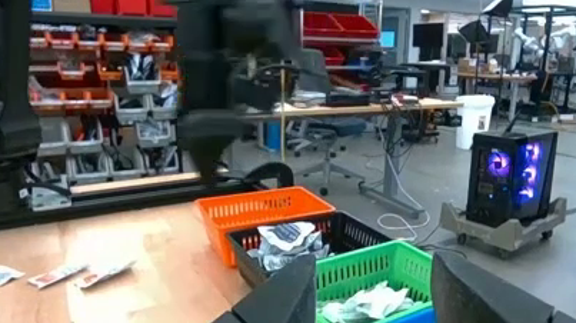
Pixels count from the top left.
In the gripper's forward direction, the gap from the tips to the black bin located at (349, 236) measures 406 millimetres.
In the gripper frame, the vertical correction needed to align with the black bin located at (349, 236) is 191 millimetres down.
